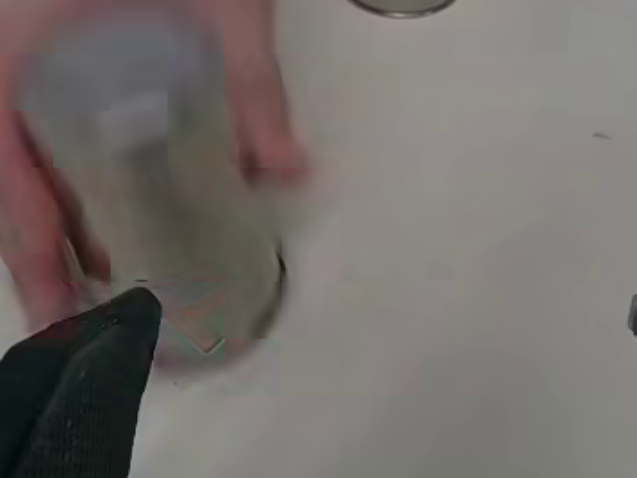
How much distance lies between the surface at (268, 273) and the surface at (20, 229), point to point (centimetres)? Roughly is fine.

The real-world distance between the surface at (268, 273) and the surface at (20, 229) is approximately 7 centimetres.

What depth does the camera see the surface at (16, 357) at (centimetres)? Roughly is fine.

The depth of the surface at (16, 357) is 8 centimetres.

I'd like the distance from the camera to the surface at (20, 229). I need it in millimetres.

In this image, the depth of the surface at (20, 229) is roughly 184 millimetres.

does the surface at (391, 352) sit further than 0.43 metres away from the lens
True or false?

false

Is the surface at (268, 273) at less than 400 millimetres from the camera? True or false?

true

